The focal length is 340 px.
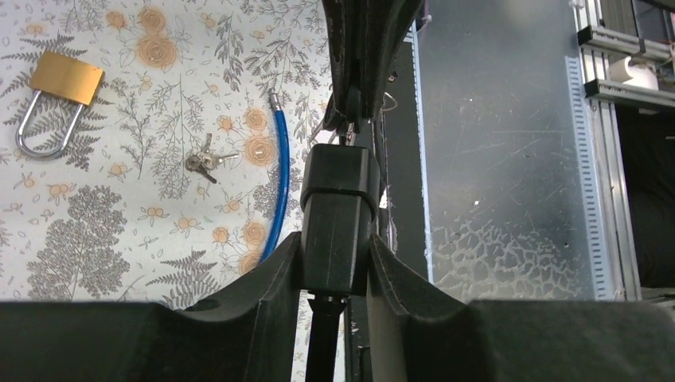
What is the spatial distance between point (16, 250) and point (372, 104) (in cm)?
41.1

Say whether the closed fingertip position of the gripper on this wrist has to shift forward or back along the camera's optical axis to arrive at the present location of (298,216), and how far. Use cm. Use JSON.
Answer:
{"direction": "forward", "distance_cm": 29.6}

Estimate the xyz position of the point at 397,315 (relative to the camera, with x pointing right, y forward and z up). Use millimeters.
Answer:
(11, 62, -22)

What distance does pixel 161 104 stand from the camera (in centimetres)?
40.9

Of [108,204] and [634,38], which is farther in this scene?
[634,38]

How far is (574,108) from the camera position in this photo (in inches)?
25.57

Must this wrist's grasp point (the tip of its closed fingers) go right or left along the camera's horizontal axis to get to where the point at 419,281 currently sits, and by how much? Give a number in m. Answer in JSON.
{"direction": "right", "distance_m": 0.024}

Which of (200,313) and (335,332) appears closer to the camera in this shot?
(200,313)

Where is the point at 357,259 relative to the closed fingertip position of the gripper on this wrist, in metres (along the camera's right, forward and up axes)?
(0.008, -0.043, -0.001)

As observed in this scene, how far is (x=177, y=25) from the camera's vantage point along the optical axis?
0.427 metres

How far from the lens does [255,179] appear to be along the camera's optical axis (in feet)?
1.422

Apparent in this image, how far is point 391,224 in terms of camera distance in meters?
0.484

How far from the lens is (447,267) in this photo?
506 mm

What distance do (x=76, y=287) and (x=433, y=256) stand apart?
1.440 feet

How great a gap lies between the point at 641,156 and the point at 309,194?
0.946 metres

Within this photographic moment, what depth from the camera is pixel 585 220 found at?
0.618m

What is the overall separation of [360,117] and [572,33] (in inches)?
30.19

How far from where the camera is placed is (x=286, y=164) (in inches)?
17.42

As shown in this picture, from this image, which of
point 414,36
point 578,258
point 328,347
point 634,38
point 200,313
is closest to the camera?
point 200,313

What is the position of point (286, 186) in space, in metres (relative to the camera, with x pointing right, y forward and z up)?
(-0.068, 0.438, 0.010)

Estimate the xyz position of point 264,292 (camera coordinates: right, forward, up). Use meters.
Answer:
(-0.018, 0.082, -0.024)

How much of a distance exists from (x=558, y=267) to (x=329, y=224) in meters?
0.616

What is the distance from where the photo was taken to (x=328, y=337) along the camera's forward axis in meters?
0.103

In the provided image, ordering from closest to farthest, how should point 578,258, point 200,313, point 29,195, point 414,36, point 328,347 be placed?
1. point 200,313
2. point 328,347
3. point 29,195
4. point 414,36
5. point 578,258

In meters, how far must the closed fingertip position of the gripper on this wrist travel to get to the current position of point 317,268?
0.046

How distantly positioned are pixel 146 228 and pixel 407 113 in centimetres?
38.5

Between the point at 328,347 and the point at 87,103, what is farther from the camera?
the point at 87,103
